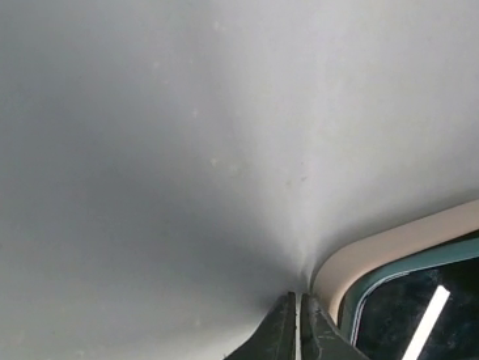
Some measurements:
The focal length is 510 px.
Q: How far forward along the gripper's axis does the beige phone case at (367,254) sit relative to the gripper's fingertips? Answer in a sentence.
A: The gripper's remaining advance to be level with the beige phone case at (367,254) is 11 mm.
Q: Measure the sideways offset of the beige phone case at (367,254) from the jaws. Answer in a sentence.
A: To line the gripper up with the beige phone case at (367,254), it needs to move 21 mm right.
